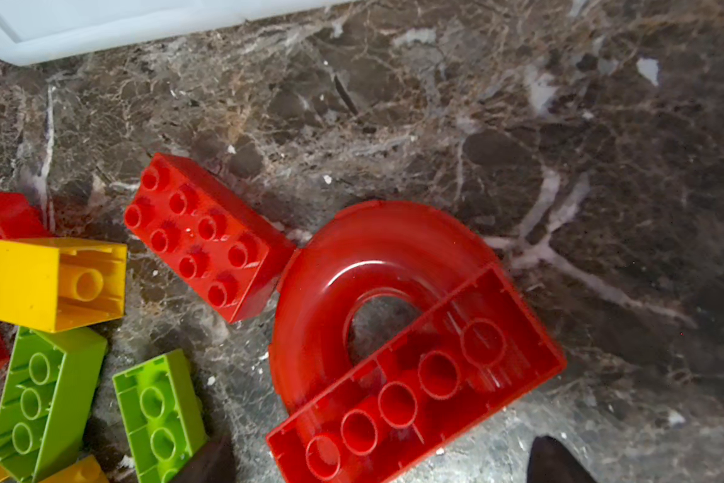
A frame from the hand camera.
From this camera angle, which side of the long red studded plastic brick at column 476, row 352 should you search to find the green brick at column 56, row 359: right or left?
left
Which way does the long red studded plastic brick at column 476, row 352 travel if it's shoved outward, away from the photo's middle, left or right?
right
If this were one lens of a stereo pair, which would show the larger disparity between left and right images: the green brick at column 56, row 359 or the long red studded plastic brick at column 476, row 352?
the long red studded plastic brick
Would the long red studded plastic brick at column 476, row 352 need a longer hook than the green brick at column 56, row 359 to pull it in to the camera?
no
